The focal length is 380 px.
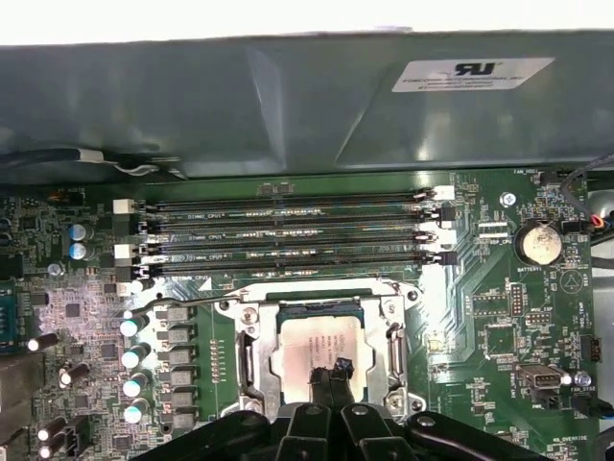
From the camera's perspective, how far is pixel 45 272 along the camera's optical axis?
188 millimetres

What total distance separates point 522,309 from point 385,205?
3.58 inches

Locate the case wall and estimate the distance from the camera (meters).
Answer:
[288, 106], 0.102 meters

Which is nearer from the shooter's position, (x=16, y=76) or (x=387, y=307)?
(x=16, y=76)

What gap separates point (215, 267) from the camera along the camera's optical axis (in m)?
0.191

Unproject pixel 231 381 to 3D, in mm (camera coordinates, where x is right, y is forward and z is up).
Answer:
(-37, 191, -73)

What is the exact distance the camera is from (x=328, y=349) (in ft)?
0.605

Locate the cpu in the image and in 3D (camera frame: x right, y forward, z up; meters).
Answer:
[297, 345], at (-0.004, 0.184, -0.053)

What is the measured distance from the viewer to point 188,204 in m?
0.189

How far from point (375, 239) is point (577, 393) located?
0.440ft

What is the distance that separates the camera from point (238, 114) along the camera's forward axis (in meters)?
0.109

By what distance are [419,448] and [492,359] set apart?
0.385 feet

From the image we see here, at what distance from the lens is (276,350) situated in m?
0.185

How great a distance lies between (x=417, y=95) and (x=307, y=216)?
0.104 m

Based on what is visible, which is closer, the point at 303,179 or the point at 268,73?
the point at 268,73

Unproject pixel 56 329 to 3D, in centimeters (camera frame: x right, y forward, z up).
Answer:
(-12.5, 18.8, -4.7)

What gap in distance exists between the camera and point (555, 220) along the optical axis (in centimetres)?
19.7

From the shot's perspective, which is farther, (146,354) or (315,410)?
(146,354)

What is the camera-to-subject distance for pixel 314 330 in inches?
7.25
